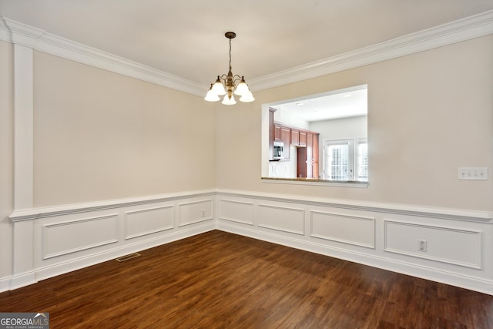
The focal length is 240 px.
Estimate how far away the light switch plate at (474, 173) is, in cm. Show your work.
Endpoints: (457, 173), (487, 173)
Real span ≈ 32.2 cm
Span in the image = 487 - 457 = 30 px
Distance from the camera = focal length · real span / span in the image = 240 · 32.2 / 30 = 257.6 cm
